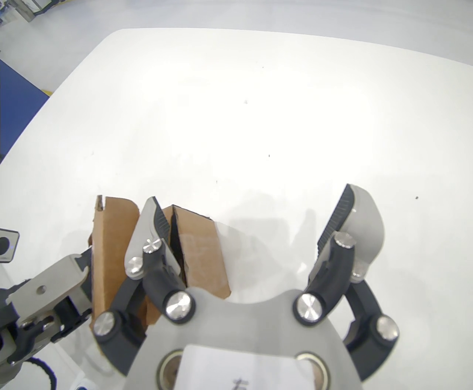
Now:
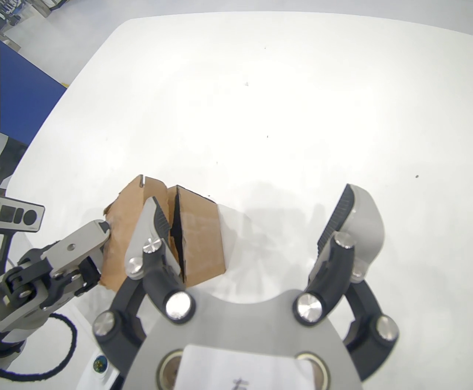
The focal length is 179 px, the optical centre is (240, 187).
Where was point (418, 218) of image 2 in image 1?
[415, 234]
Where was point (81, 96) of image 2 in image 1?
[66, 105]
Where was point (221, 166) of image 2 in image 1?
[219, 183]
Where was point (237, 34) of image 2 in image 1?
[232, 51]
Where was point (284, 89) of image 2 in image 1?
[280, 106]
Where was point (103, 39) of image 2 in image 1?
[88, 47]
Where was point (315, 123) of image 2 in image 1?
[312, 140]
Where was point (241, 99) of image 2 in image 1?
[238, 115]
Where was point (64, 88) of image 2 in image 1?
[46, 96]
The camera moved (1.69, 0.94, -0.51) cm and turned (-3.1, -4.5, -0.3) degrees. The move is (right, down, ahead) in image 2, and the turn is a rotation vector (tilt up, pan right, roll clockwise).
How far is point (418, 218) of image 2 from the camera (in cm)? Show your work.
In image 1: (415, 234)
Lens distortion: too large to triangulate
Depth ≈ 16.9 cm
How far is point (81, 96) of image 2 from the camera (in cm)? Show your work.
In image 1: (66, 105)
Lens distortion: too large to triangulate
Depth ≈ 40.7 cm
